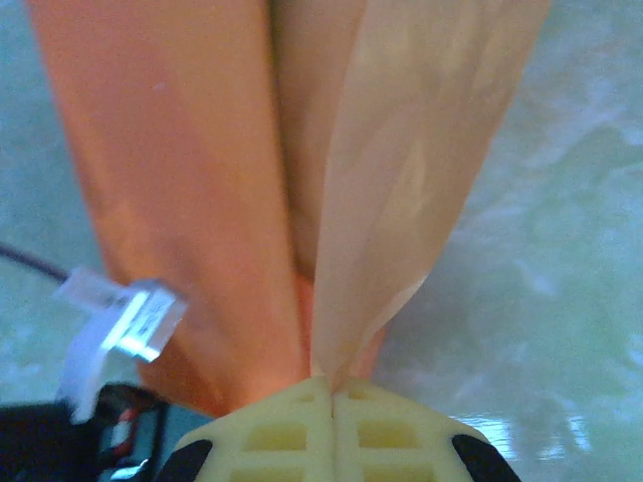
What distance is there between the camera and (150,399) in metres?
0.22

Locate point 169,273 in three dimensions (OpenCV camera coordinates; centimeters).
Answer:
(-11.1, 2.3, 27.8)

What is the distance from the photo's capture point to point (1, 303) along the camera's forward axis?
1.064 feet

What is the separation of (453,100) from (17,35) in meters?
0.35

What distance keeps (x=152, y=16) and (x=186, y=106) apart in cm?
6.7

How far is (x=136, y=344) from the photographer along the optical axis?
0.21 meters

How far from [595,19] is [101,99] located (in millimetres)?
322

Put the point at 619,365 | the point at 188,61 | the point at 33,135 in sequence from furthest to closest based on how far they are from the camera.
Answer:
the point at 33,135
the point at 188,61
the point at 619,365

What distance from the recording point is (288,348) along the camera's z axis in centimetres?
24.9

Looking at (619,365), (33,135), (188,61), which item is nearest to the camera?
(619,365)

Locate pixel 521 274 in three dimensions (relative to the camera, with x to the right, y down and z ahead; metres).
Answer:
(0.114, 0.019, 0.225)

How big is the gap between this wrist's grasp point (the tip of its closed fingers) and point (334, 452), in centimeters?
3.4

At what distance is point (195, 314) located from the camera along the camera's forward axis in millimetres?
272

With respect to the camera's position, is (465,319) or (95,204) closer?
(465,319)

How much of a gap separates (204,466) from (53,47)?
1.161ft

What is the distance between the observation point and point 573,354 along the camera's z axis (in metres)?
0.22

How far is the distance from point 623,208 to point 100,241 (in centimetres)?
34.3

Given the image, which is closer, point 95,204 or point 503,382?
point 503,382

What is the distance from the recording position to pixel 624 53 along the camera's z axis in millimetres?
211

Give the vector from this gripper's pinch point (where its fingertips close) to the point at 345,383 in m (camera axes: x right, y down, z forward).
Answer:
(0.003, -0.006, -0.009)

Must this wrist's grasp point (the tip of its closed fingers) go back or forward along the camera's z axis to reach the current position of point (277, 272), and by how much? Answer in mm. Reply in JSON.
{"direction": "forward", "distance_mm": 156}

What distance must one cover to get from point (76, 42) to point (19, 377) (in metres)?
0.27

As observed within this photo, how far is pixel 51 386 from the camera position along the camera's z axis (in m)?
0.31

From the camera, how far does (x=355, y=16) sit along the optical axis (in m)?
0.23

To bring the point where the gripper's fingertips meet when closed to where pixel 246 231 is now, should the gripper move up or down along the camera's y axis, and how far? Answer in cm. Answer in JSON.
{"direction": "up", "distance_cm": 4.3}

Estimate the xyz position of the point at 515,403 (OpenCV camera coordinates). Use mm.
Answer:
(112, 94, 226)

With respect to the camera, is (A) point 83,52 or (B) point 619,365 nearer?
(B) point 619,365
